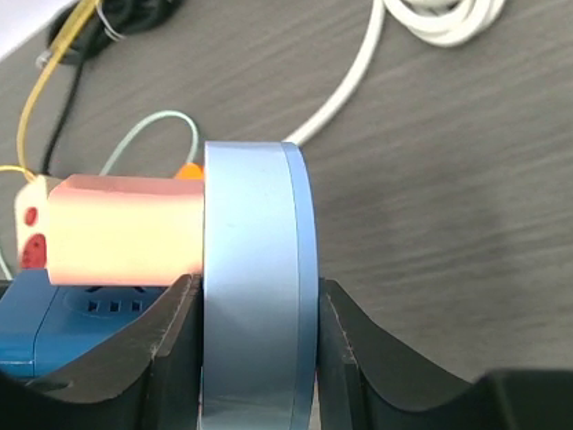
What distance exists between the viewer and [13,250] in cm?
47.8

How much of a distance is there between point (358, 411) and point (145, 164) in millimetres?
335

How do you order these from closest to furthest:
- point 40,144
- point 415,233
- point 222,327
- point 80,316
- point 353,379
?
1. point 353,379
2. point 222,327
3. point 80,316
4. point 415,233
5. point 40,144

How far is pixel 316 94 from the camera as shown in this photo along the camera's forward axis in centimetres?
30.7

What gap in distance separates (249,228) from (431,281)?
0.141 m

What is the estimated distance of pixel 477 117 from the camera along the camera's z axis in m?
0.248

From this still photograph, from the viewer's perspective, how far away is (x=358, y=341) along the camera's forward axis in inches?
3.86

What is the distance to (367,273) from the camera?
26.5 cm

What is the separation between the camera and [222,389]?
12.9cm

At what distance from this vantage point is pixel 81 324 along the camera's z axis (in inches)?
5.92

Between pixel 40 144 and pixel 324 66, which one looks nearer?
pixel 324 66

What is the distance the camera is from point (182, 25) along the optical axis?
1.296ft

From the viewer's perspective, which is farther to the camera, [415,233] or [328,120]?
[328,120]

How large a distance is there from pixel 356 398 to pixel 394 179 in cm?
19.6

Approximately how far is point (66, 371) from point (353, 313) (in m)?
0.059

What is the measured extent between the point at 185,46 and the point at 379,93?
171 millimetres

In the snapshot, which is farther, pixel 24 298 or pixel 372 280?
pixel 372 280

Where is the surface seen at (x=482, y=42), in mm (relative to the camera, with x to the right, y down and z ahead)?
(91, -80, 254)

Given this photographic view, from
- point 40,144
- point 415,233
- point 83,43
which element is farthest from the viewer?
point 40,144

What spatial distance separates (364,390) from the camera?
3.06 inches

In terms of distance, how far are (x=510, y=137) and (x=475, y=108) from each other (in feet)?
0.072

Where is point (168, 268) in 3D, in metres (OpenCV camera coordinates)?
(-0.032, 0.014, 0.144)

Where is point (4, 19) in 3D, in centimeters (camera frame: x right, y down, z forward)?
(-28.2, -19.5, 53.3)
